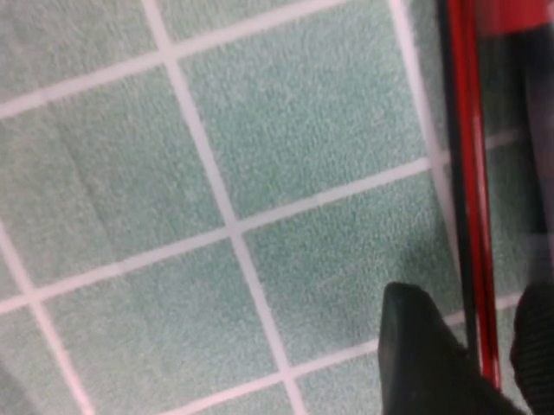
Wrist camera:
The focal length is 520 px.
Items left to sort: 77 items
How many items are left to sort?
There are 77 items left to sort.

From where this photo was taken, how far away is pixel (x=43, y=96) (cm)? Round it. Leave out the unit.
10

Is the spot located at (x=473, y=173) more than 30 cm from where the picture was taken? Reply YES or NO.
NO

Compute the norm of the vector from pixel (x=86, y=38) to pixel (x=551, y=288). (in cm) Round it. Leave out the unit.
11

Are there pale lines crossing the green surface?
Yes, they form a grid

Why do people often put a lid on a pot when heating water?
A lid keeps heat in, so the water boils faster.

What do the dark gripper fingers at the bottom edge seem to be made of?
Black rubber or plastic

Pixel (x=72, y=65) to the spot located at (x=473, y=173), how far (cm)? Round it. Leave out the unit.
8

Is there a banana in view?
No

